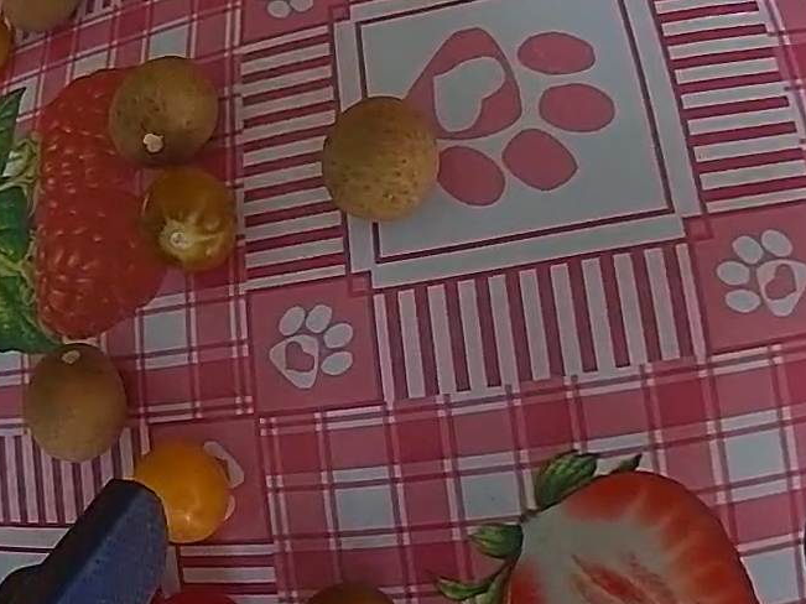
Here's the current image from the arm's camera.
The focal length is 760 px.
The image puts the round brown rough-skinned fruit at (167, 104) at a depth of 15.9 cm.
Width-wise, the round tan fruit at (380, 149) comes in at 2.3 cm.
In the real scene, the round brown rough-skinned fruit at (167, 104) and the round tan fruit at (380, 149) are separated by 5.5 cm, point to point.
